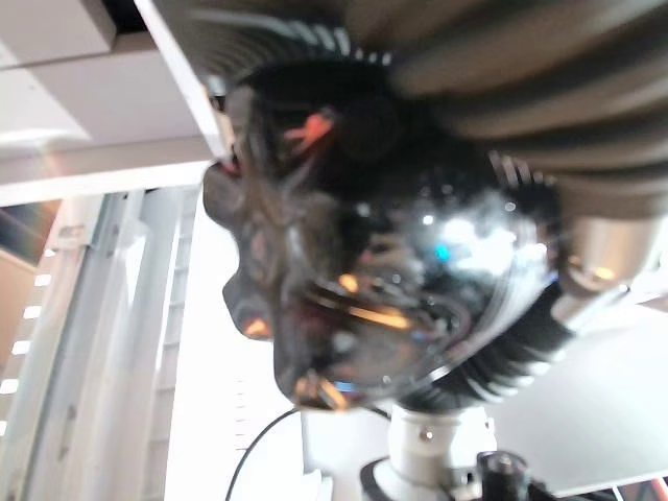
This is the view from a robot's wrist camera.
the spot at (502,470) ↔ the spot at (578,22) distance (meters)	0.195
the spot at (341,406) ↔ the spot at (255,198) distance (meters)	0.059
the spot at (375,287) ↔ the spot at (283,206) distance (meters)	0.031
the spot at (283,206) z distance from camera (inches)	3.1
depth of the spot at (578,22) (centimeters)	4.2
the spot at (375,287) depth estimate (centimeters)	8.4
